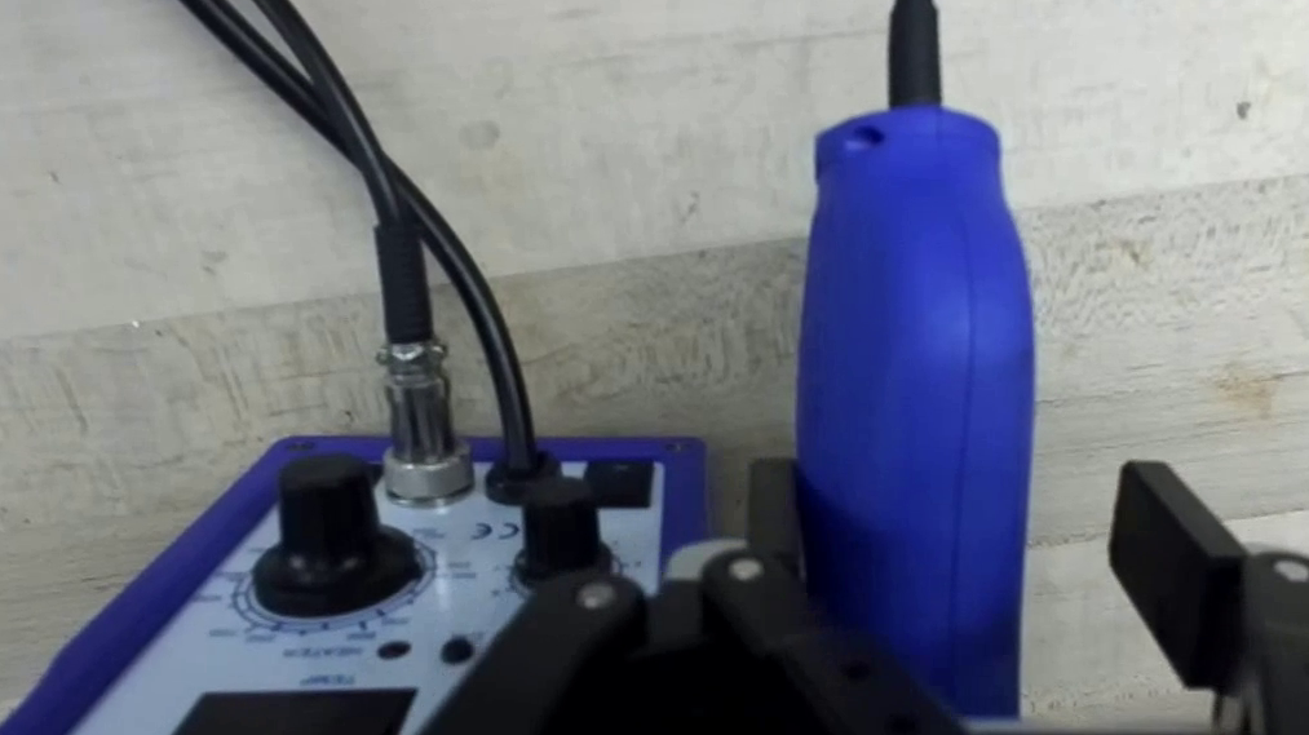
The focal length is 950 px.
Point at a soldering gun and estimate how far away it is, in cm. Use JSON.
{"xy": [916, 326], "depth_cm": 14.0}
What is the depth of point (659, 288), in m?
0.224
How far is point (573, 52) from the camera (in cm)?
20.3
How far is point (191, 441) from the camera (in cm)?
22.7
